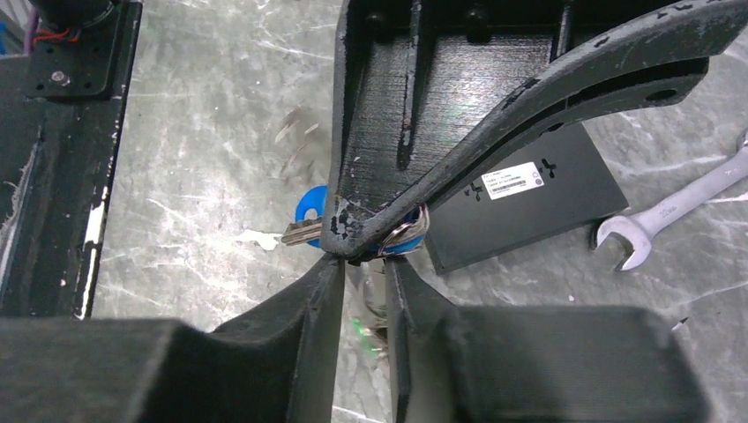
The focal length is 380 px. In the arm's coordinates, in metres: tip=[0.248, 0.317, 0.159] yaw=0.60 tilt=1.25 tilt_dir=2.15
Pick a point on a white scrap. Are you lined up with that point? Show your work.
White scrap: at (255, 239)
Spot straight below the gripper: (366, 257)
Error right in the picture ≈ -0.088 m
Error up in the picture ≈ 0.052 m
Picture right, in the arm's axes = (cos(yaw), sin(yaw)) = (cos(0.60), sin(0.60)) = (0.825, 0.565)
Picture up, in the arm's axes = (-sin(yaw), cos(yaw)) = (-0.565, 0.825)
Move = error right × picture right + error up × picture up = -0.088 × (0.825, 0.565) + 0.052 × (-0.565, 0.825) = (-0.102, -0.007) m
Target = tip + move = (0.248, 0.317) + (-0.102, -0.007) = (0.146, 0.310) m
Length of the move = √((-0.102)² + (-0.007)²) = 0.102 m
Lined up (within 0.02 m)? 0.102 ≥ 0.02, so no
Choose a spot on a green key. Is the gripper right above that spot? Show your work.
Green key: at (363, 330)
Spot straight below the gripper: (366, 257)
Error right in the picture ≈ -0.002 m
Error up in the picture ≈ -0.017 m
Picture right, in the arm's axes = (cos(yaw), sin(yaw)) = (cos(0.60), sin(0.60)) = (0.825, 0.565)
Picture up, in the arm's axes = (-sin(yaw), cos(yaw)) = (-0.565, 0.825)
Move = error right × picture right + error up × picture up = -0.002 × (0.825, 0.565) + (-0.017) × (-0.565, 0.825) = (0.008, -0.015) m
Target = tip + move = (0.248, 0.317) + (0.008, -0.015) = (0.256, 0.302) m
Length of the move = √(0.008² + (-0.015)²) = 0.017 m
Lined up (within 0.02 m)? 0.017 < 0.02, so yes
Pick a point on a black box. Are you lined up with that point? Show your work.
Black box: at (529, 189)
Spot straight below the gripper: (366, 257)
Error right in the picture ≈ 0.126 m
Error up in the picture ≈ 0.087 m
Picture right, in the arm's axes = (cos(yaw), sin(yaw)) = (cos(0.60), sin(0.60)) = (0.825, 0.565)
Picture up, in the arm's axes = (-sin(yaw), cos(yaw)) = (-0.565, 0.825)
Move = error right × picture right + error up × picture up = 0.126 × (0.825, 0.565) + 0.087 × (-0.565, 0.825) = (0.055, 0.143) m
Target = tip + move = (0.248, 0.317) + (0.055, 0.143) = (0.303, 0.460) m
Length of the move = √(0.055² + 0.143²) = 0.153 m
Lined up (within 0.02 m)? 0.153 ≥ 0.02, so no
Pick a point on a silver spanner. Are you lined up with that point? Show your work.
Silver spanner: at (673, 211)
Spot straight below the gripper: (366, 257)
Error right in the picture ≈ 0.254 m
Error up in the picture ≈ 0.077 m
Picture right, in the arm's axes = (cos(yaw), sin(yaw)) = (cos(0.60), sin(0.60)) = (0.825, 0.565)
Picture up, in the arm's axes = (-sin(yaw), cos(yaw)) = (-0.565, 0.825)
Move = error right × picture right + error up × picture up = 0.254 × (0.825, 0.565) + 0.077 × (-0.565, 0.825) = (0.166, 0.207) m
Target = tip + move = (0.248, 0.317) + (0.166, 0.207) = (0.414, 0.524) m
Length of the move = √(0.166² + 0.207²) = 0.265 m
Lined up (within 0.02 m)? 0.265 ≥ 0.02, so no
